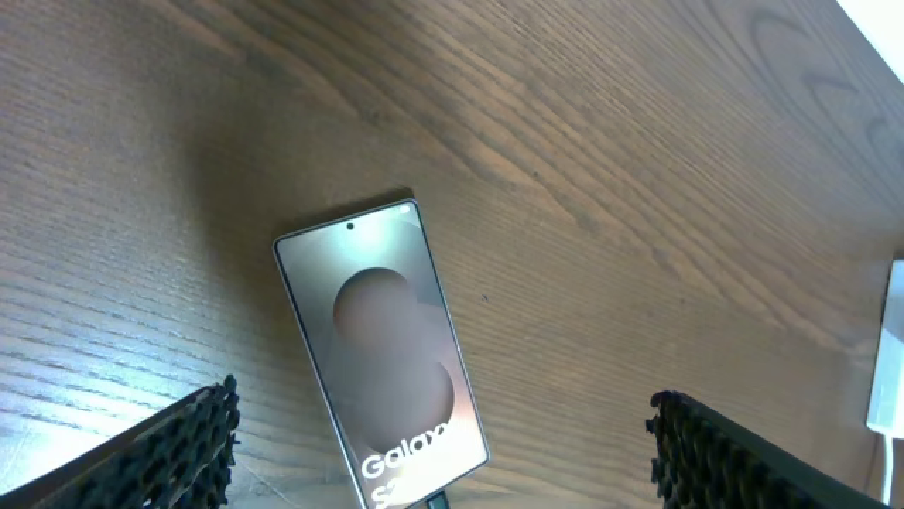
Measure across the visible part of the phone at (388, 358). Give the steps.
Real size ~ 7.8 cm
Endpoints: (318, 379), (456, 338)
Size in pixels = sqrt((456 - 318)**2 + (379 - 338)**2) = 144 px
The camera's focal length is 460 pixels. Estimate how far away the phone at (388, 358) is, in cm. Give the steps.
Distance = focal length * real size / size in pixels = 460 * 7.8 / 144 = 24.9 cm
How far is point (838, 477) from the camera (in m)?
0.501
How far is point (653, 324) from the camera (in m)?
0.355
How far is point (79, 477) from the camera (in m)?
0.061
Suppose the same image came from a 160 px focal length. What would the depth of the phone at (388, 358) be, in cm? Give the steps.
Distance = focal length * real size / size in pixels = 160 * 7.8 / 144 = 8.7 cm
